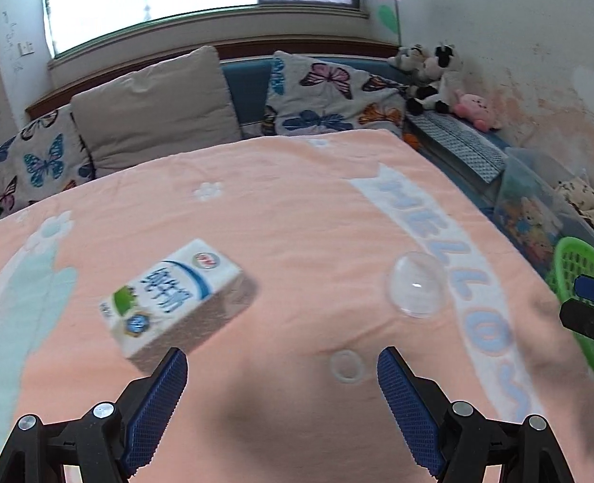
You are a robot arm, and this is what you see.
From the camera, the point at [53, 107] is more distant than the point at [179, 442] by 834 millimeters.
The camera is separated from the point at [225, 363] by 202 millimeters.
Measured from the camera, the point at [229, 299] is 217 millimeters away.
